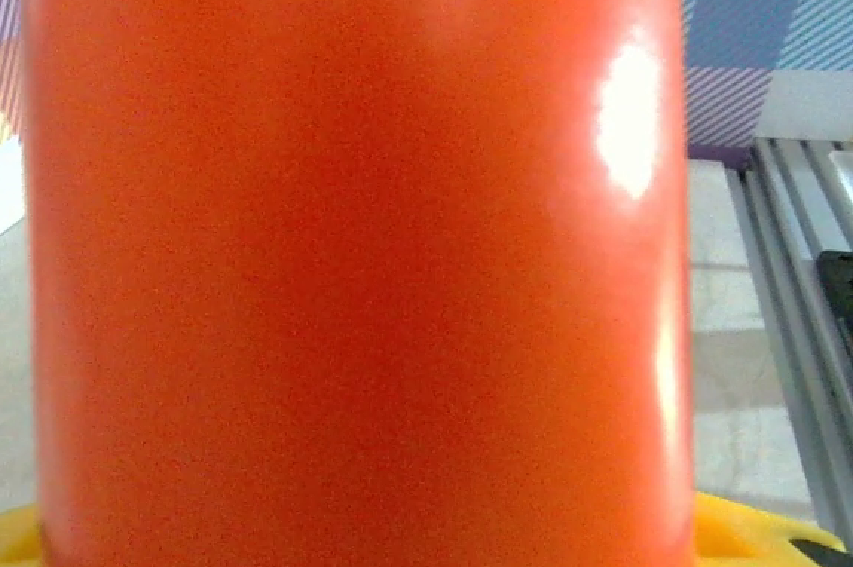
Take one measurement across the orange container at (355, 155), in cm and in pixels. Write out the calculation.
Actual size ≈ 5.9 cm
Opposite edges: (35, 264), (684, 254)
Size in the image = √((684 − 35)² + (264 − 254)²) = 649 px
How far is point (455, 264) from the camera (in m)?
0.047
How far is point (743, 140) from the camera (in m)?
0.638
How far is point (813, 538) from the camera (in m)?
0.060
